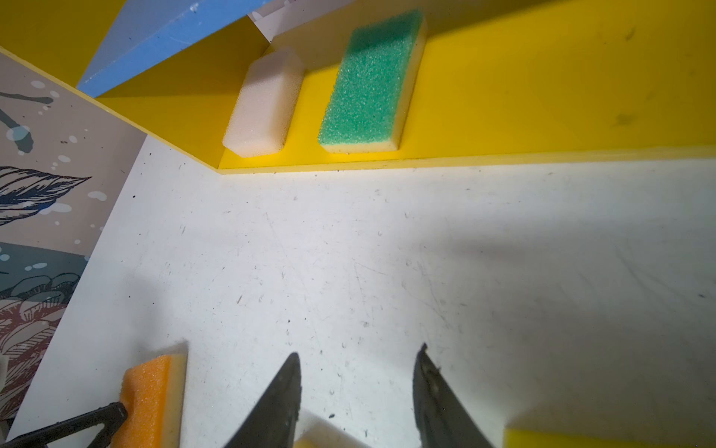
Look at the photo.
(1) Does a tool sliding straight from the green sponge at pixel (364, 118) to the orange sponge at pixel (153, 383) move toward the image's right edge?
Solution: No
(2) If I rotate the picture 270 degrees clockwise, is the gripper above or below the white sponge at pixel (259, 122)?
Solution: Above
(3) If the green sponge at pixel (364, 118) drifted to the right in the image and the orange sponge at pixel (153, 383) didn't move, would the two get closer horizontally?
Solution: No
